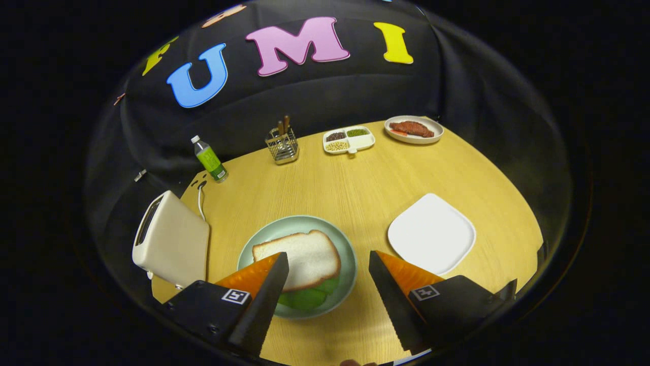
<question>Locate the pale green round plate and estimate the distance from the camera (cm). Format: JSON</question>
<answer>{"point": [284, 229], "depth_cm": 30.0}</answer>
<question>How far from the camera would you say the white square tray seen at (431, 233) is? [cm] Format: JSON</question>
<answer>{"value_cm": 24.0}</answer>
<question>Locate the green-labelled bottle with one point. Format: JSON</question>
<answer>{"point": [210, 159]}</answer>
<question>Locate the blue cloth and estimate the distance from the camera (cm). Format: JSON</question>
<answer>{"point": null, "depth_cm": null}</answer>
